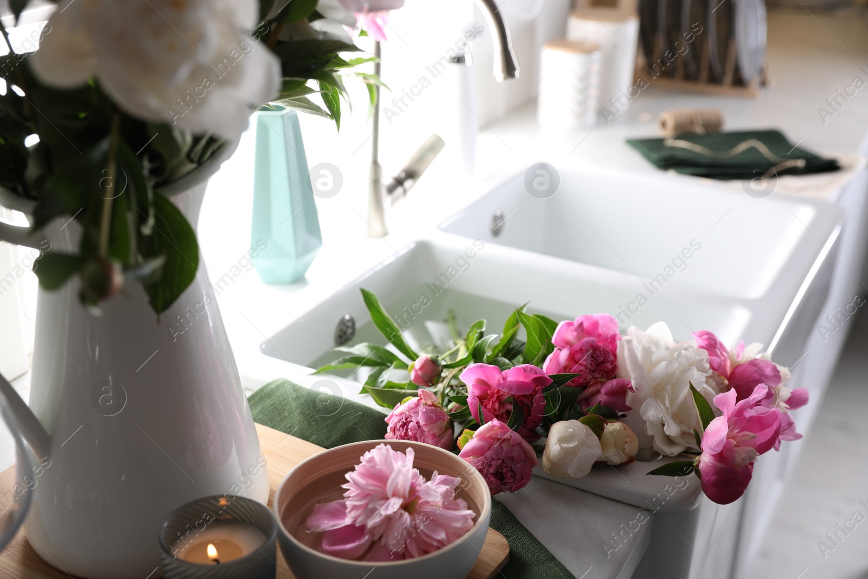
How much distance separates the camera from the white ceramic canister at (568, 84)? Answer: 5.7 feet
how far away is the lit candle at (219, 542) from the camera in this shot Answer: 2.8 feet
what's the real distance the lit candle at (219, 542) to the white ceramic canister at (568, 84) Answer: 3.5 feet
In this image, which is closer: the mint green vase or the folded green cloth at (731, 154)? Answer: the mint green vase
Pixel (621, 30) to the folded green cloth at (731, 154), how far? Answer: 1.0 feet
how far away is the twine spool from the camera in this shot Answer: 5.7 feet
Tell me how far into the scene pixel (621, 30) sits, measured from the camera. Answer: 6.0 feet
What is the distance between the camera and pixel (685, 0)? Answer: 6.4 feet
